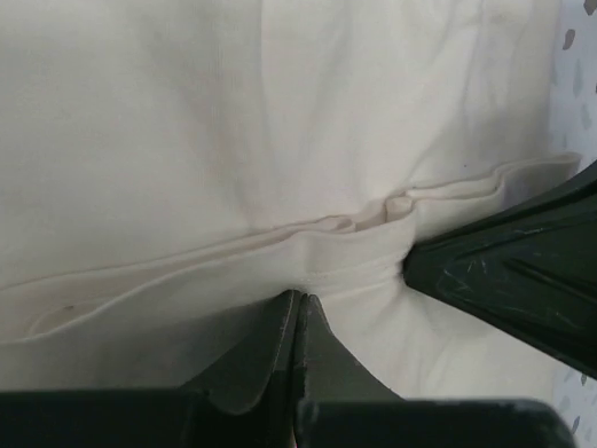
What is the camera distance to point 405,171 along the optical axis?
0.16 m

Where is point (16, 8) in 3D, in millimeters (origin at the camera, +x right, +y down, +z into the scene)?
(-56, -43, 91)

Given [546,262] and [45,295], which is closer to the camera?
[45,295]

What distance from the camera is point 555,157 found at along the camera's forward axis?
23.4 centimetres

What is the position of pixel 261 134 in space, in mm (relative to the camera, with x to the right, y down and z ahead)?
(-10, -25, 125)

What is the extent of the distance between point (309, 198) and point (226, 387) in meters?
0.08

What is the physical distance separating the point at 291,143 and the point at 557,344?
114 mm

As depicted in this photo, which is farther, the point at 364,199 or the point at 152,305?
the point at 364,199

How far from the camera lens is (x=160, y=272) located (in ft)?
0.38

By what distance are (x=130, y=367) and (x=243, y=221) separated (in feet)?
0.16

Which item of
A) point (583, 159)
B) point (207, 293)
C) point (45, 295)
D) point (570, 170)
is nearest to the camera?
point (45, 295)

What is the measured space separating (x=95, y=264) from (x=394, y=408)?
9.5cm

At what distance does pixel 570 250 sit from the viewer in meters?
0.15

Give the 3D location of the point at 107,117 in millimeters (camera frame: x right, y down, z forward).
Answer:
(-44, -24, 104)

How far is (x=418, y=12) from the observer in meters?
0.15

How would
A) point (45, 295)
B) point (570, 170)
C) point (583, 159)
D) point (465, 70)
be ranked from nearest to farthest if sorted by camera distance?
point (45, 295)
point (465, 70)
point (570, 170)
point (583, 159)

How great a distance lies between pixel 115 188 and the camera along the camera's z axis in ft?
0.35

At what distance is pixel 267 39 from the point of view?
120mm

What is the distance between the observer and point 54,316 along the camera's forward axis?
10.5 centimetres

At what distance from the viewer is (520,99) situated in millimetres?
200

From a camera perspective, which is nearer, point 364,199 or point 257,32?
point 257,32

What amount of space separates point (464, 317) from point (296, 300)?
11.2cm

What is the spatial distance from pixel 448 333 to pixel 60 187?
170 mm
